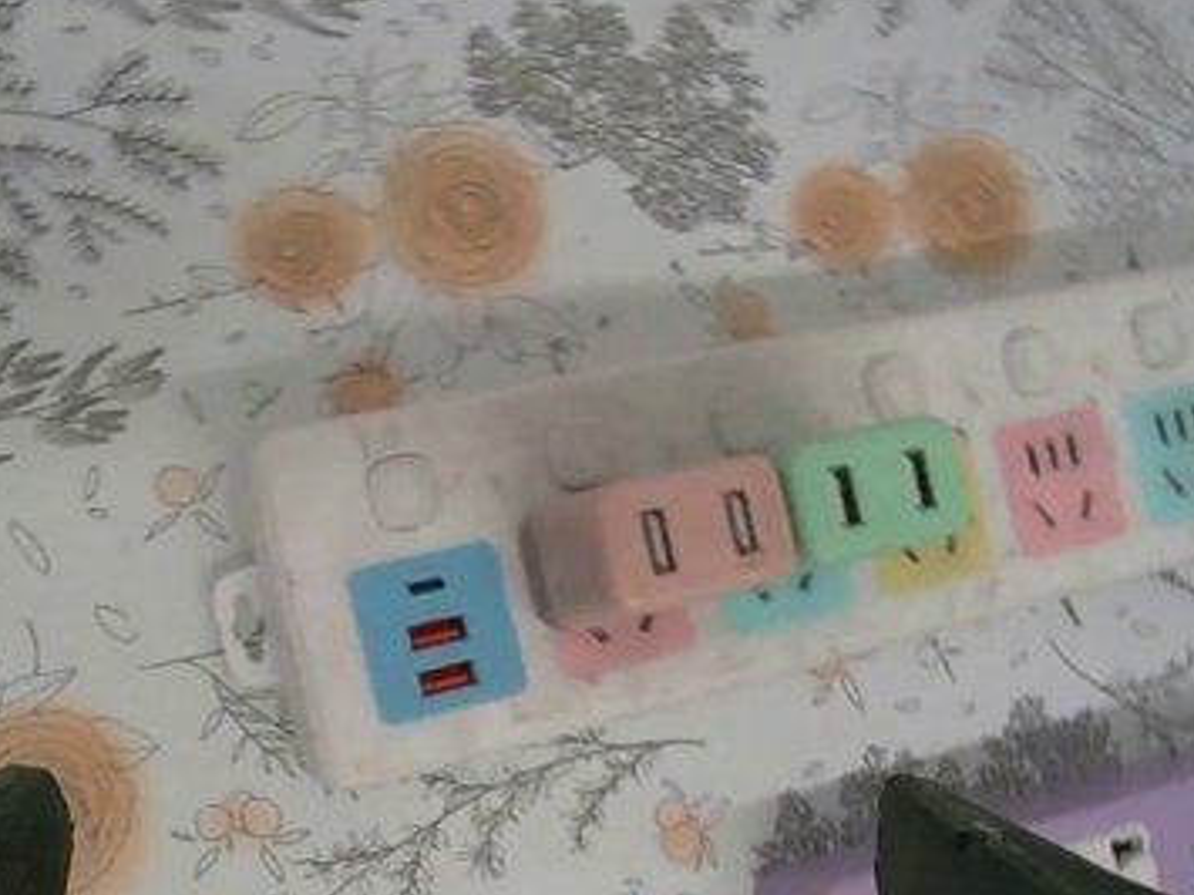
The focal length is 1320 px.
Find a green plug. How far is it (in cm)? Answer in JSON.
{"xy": [876, 492], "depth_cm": 26.3}
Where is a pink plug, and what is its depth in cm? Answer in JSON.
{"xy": [660, 543], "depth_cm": 25.2}
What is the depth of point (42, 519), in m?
0.291
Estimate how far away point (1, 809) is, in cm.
12.9
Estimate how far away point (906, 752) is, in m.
0.349
